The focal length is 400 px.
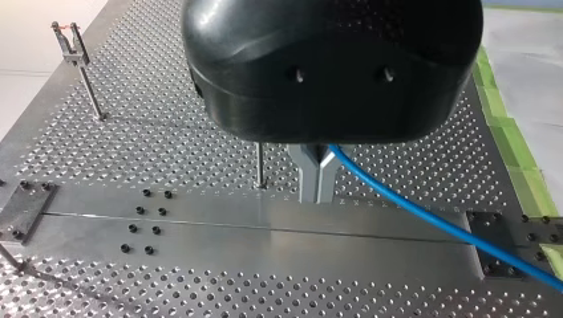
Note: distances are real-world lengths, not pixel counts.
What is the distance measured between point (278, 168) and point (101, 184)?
0.839ft

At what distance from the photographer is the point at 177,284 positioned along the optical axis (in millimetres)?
482

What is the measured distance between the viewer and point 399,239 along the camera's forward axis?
53.7 centimetres

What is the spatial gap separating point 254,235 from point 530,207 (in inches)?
15.51

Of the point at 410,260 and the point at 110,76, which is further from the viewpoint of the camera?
the point at 110,76

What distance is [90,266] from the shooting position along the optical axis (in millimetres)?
495

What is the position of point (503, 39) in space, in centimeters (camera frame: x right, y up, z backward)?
(48.5, 28.6, -89.7)

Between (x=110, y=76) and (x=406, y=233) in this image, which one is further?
(x=110, y=76)

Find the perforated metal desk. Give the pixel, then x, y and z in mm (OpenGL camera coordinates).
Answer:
(153,133), at (-214, 57, -658)

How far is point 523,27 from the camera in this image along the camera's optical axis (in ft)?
3.08

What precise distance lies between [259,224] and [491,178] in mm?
359

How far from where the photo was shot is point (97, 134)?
0.65 meters

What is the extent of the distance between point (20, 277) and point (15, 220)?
8.8 cm

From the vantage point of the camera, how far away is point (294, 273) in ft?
1.63

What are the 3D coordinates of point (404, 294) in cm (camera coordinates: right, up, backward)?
(14.2, -15.1, -48.1)

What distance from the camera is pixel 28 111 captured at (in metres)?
0.68

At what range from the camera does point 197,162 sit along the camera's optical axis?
2.025 feet

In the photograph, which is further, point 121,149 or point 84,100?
point 84,100
